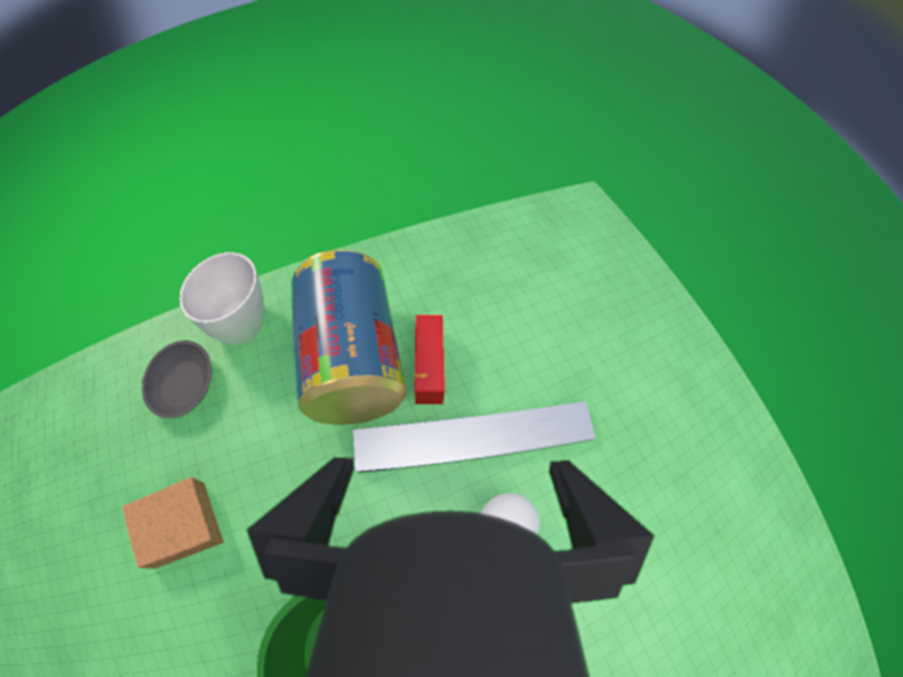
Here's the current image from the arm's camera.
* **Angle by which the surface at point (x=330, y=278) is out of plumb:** 88 deg
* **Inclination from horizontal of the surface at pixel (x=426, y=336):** 0 deg
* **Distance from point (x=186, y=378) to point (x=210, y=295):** 7.5 centimeters
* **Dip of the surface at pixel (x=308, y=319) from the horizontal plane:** 33 deg
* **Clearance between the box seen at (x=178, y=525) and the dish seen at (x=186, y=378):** 5.4 centimeters
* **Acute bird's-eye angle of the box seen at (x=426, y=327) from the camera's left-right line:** 88 deg
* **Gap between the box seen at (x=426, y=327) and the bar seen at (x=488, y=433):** 1.6 centimeters
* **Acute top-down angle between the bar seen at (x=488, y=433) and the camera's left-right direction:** 8 deg
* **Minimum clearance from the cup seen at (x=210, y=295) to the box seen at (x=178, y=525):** 11.0 centimeters
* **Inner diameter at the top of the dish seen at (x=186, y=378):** 6.4 centimeters
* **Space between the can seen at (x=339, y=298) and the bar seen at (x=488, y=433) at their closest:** 0.6 centimeters
